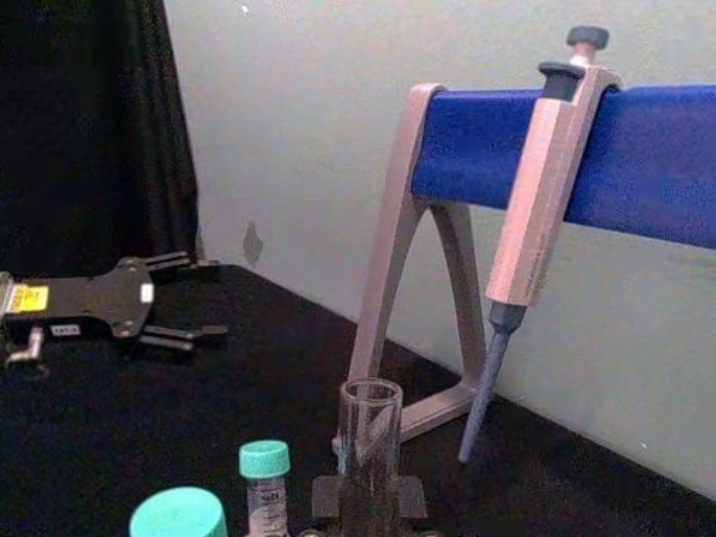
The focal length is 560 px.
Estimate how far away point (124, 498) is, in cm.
39.7
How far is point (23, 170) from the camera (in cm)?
88.6
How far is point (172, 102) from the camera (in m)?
0.95
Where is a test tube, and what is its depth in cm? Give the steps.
Position in the image: (359, 414)
Edges: (341, 492), (397, 492)
Span in pixels = 397 - 341 = 56 px
Real span ≈ 1.5 cm
Depth = focal length * real span / span in pixels = 560 * 1.5 / 56 = 15.0 cm
